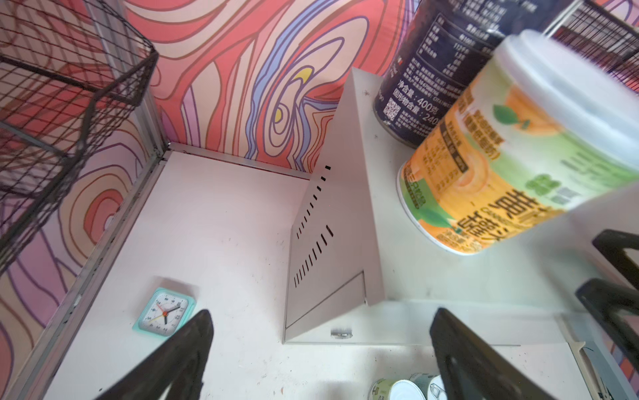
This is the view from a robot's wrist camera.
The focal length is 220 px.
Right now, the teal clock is 0.362 meters from the gripper tips.
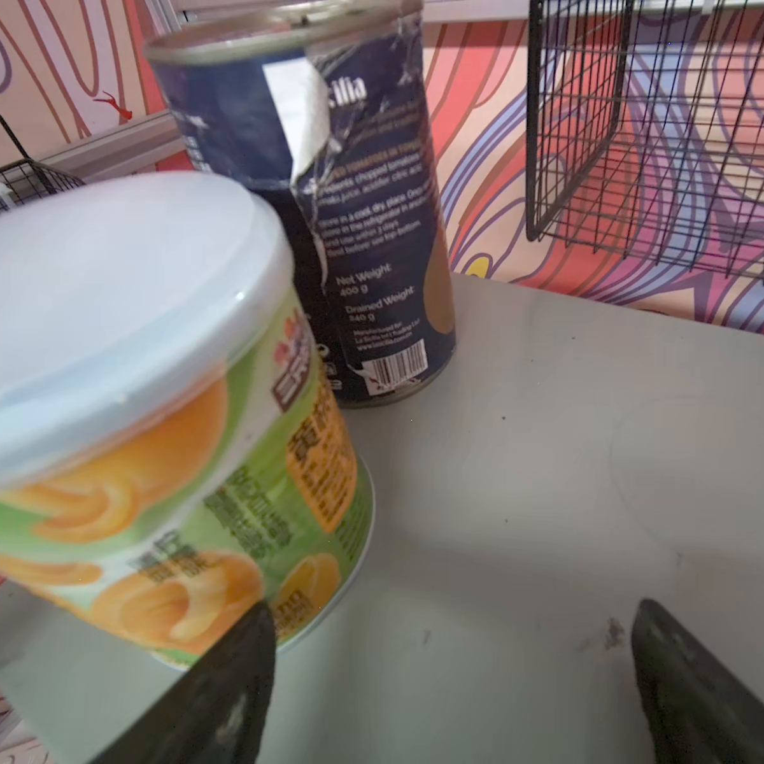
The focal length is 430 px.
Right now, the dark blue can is 0.117 meters from the gripper tips.
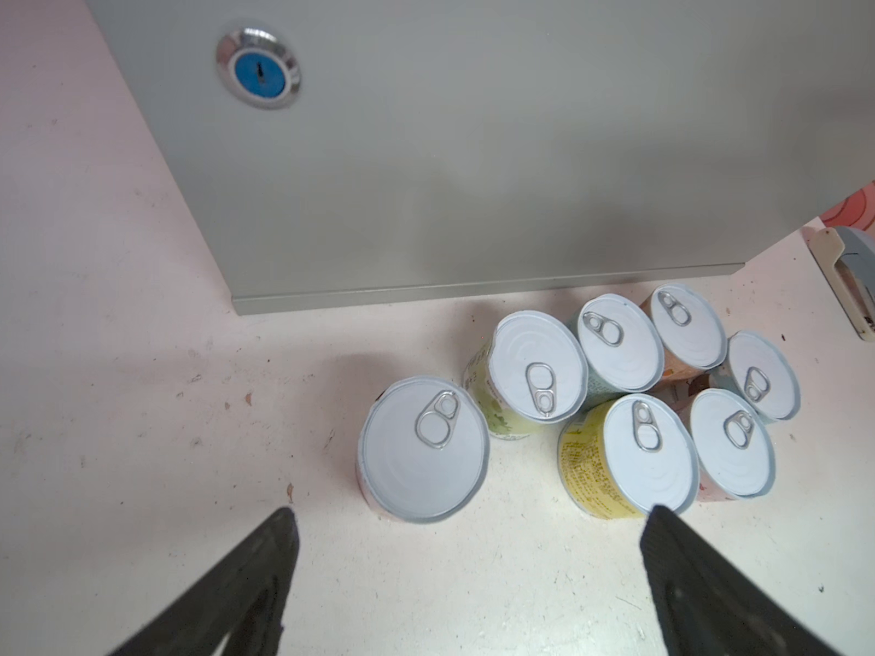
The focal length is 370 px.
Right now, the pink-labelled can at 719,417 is 0.263 meters from the gripper tips.
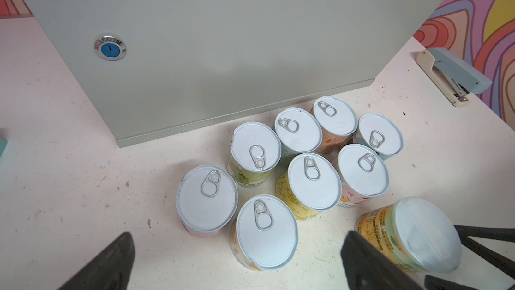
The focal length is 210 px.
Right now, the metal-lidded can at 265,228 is 0.169 meters from the gripper tips.
